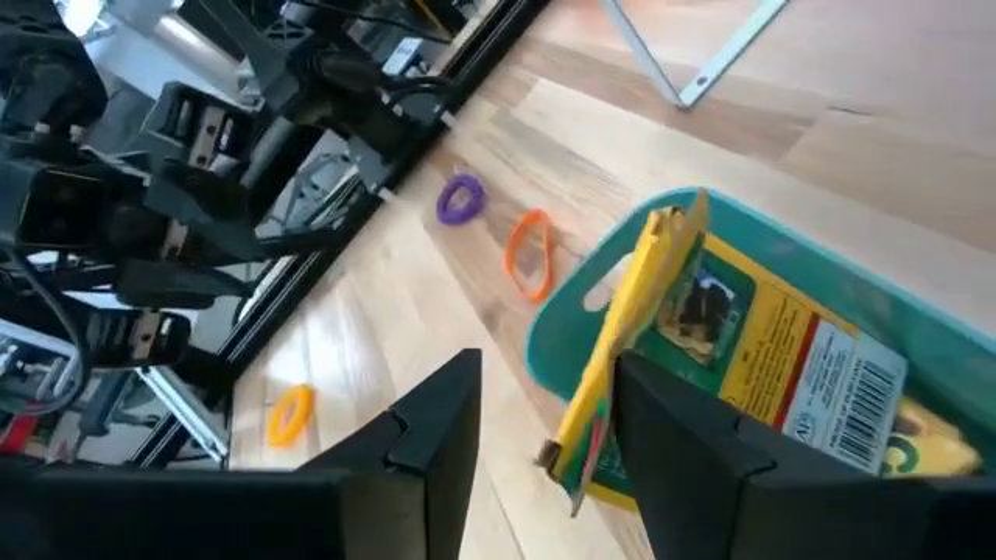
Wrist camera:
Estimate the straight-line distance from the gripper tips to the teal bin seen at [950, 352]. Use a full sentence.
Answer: The Euclidean distance from the gripper fingertips to the teal bin seen at [950, 352] is 0.110 m.
